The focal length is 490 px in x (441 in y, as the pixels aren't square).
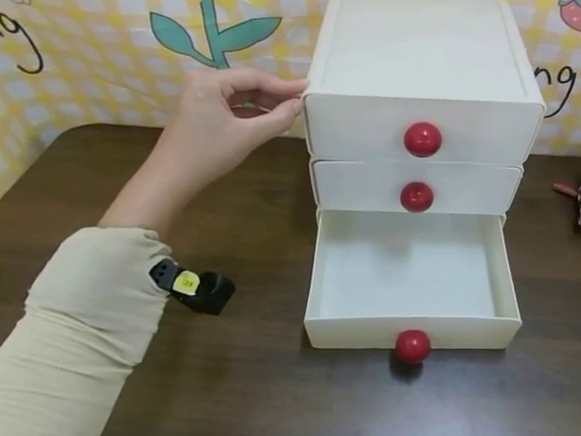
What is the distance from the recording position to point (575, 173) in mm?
567

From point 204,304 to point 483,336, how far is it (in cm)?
22.9

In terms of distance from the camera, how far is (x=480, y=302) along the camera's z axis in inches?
17.96

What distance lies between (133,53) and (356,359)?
431 millimetres

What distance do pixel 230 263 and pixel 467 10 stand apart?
368mm

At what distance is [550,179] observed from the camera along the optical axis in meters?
0.576

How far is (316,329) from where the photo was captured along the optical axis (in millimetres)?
420

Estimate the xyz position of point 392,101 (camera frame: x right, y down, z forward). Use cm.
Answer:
(7.6, -9.7, 35.8)

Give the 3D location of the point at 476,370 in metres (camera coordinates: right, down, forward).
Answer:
(0.166, 0.155, 0.418)

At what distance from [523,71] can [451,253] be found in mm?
223

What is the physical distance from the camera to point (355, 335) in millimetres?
416

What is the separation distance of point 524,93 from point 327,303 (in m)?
0.277

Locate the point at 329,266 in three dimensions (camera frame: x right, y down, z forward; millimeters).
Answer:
(40, 56, 510)

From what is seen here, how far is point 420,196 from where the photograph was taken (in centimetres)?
41.9

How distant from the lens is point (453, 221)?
1.764 ft

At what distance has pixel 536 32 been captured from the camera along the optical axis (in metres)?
0.472

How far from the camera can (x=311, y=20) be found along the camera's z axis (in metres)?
0.519
